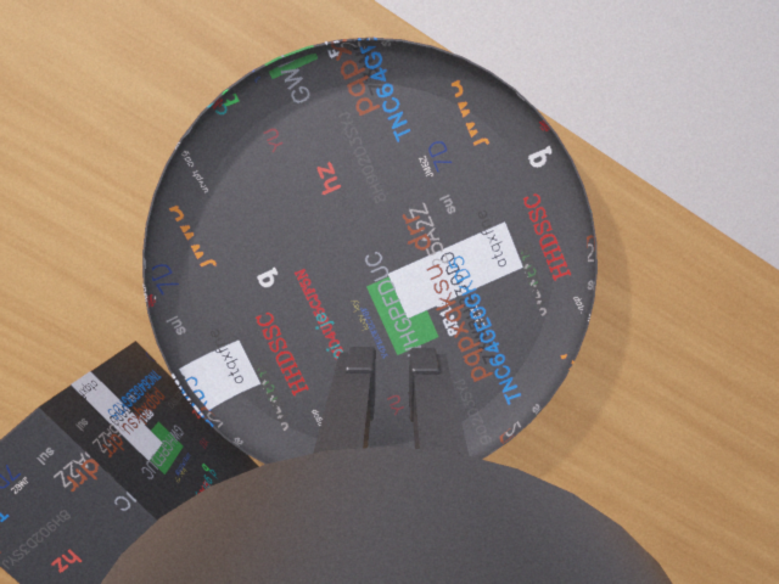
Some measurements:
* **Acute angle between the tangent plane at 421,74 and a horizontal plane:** 21°
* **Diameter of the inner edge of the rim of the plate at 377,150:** 22.2 cm
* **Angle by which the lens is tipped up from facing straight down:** 10°
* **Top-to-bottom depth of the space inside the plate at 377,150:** 1.3 cm
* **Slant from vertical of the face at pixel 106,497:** 90°
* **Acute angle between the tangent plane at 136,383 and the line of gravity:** 0°
